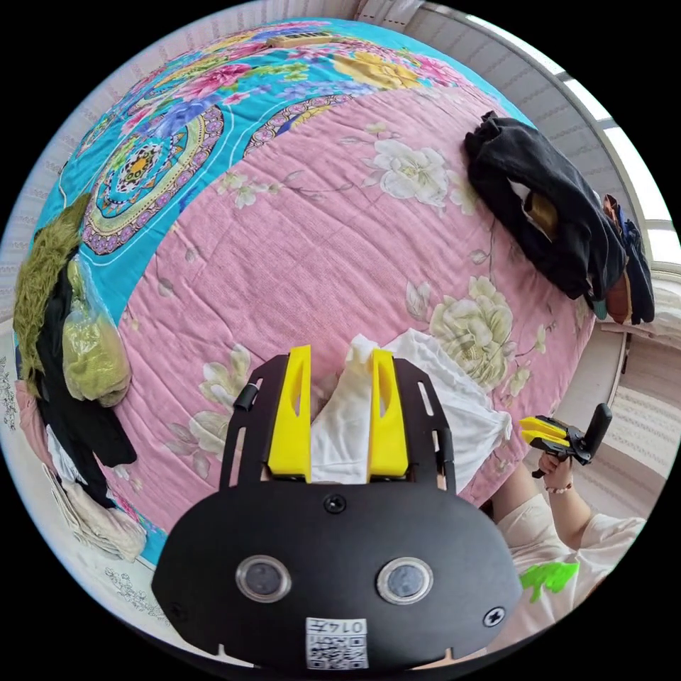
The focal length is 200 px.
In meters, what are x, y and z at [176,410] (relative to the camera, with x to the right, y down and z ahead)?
(-0.231, 0.088, 0.212)

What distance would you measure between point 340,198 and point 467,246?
0.19 meters

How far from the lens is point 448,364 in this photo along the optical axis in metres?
0.27

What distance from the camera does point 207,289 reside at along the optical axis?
0.650 ft

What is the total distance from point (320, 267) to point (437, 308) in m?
0.16

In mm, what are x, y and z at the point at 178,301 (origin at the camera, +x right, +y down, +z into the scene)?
(-204, -56, 194)

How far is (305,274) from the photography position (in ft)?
0.70

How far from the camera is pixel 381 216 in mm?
212

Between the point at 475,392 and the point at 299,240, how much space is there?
34.6 cm

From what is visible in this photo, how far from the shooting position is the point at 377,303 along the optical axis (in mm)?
232

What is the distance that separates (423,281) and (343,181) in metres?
0.16

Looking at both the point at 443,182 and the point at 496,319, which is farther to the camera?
the point at 496,319

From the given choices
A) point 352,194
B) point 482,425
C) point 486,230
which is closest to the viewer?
point 352,194

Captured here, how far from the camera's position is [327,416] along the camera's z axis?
0.24m

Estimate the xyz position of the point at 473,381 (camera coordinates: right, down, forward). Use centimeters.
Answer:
(21.4, 5.6, 28.2)

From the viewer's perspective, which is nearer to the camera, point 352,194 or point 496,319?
point 352,194

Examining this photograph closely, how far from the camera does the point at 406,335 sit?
0.813 ft

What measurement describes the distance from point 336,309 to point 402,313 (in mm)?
84

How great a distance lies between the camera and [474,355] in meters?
0.27

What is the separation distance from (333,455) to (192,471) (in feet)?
0.77

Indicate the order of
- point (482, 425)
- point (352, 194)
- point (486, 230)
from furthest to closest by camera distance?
point (482, 425) > point (486, 230) > point (352, 194)

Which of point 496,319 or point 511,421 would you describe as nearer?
point 496,319

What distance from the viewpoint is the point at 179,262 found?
0.18 meters
